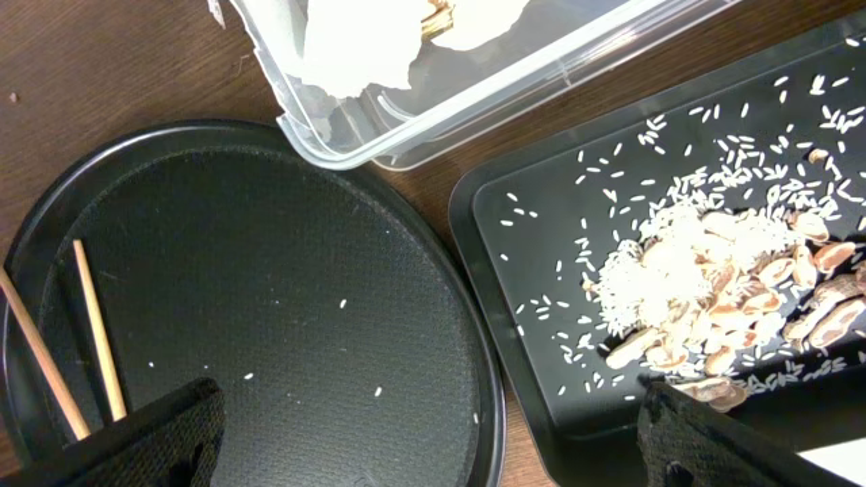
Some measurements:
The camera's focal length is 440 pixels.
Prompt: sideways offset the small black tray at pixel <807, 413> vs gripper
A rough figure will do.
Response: 20 centimetres right

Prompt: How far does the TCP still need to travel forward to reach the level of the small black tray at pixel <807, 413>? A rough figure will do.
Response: about 10 centimetres

